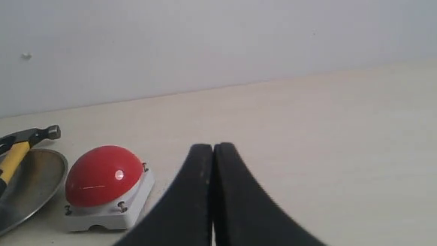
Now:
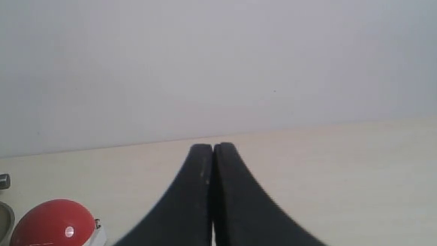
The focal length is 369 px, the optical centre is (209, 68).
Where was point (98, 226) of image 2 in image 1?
[146, 169]
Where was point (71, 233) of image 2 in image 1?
[121, 176]
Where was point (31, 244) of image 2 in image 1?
[85, 187]
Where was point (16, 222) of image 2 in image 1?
[69, 168]
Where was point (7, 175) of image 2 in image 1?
[57, 126]
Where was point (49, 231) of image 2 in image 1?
[101, 175]
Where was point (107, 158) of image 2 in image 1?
[149, 106]
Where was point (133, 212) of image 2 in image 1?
[177, 156]
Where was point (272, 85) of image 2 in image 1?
[311, 25]
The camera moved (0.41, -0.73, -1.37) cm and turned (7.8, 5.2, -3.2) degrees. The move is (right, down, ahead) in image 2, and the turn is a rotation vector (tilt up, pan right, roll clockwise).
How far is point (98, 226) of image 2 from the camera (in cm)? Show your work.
In image 1: (146, 169)
Lens distortion: small
Without the rotation = (146, 169) rotated by (-7.8, -5.2, 3.2) degrees = (99, 223)
Shift in y = 223 - 226 = -3 px, too small to triangulate
Depth by eye ≈ 45.1 cm
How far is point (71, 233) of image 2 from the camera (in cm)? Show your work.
In image 1: (121, 176)
Lens distortion: small
Without the rotation = (121, 176) rotated by (-7.8, -5.2, 3.2) degrees = (71, 231)
Shift in y = 231 - 233 = -2 px, too small to triangulate
Depth by eye ≈ 40.7 cm
